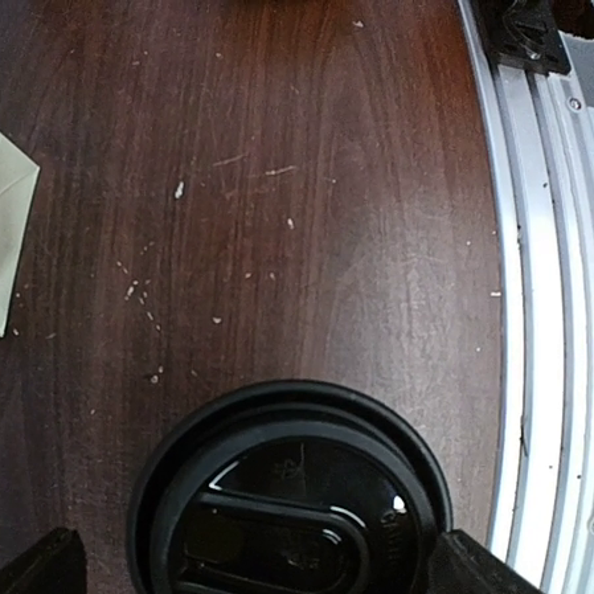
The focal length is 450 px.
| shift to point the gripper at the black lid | 0.8 cm to the right, 0.5 cm up |
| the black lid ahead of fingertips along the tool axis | 1.2 cm |
